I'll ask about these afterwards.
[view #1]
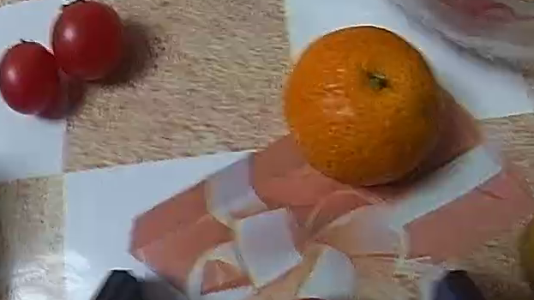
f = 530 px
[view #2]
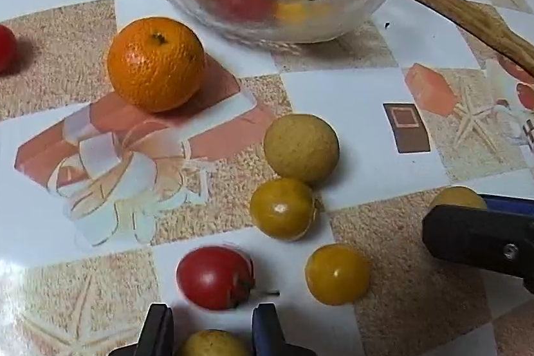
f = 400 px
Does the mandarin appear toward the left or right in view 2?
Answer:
left
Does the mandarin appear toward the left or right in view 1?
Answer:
right
